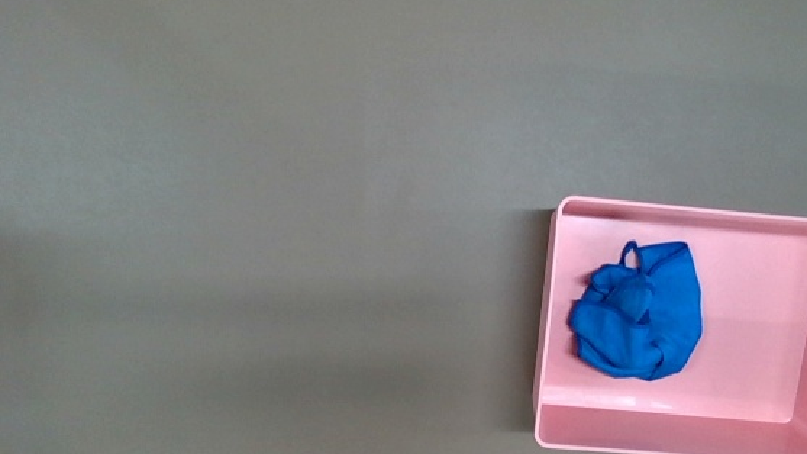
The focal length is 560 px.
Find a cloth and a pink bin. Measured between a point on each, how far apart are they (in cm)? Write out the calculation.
Cloth: pixel (635, 321), depth ~ 58.8 cm
Pink bin: pixel (774, 386), depth ~ 64.1 cm
Offset across the image ~ 19.3 cm
Depth offset = 64.1 - 58.8 = 5.3 cm
Total distance = sqrt(offset across the image**2 + depth offset**2) = sqrt(19.3**2 + 5.3**2) = 20.0 cm
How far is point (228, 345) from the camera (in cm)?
63.9
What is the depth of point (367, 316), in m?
0.633
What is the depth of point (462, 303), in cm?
63.0
